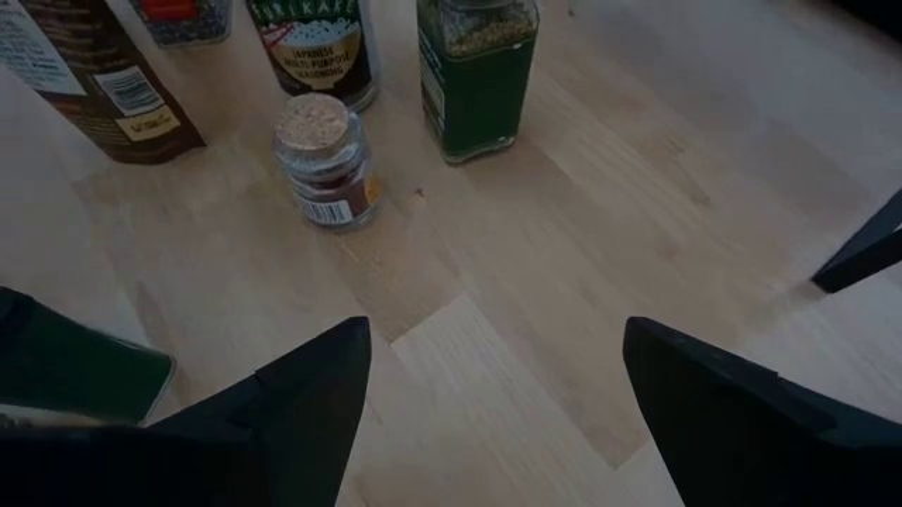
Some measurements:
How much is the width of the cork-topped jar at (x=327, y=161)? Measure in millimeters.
Approx. 37 millimeters.
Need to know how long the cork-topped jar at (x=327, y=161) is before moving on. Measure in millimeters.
Approx. 64 millimeters.
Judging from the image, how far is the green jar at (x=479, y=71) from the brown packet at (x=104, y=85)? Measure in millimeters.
Approx. 169 millimeters.
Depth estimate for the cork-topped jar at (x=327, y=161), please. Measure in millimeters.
Approx. 191 millimeters.
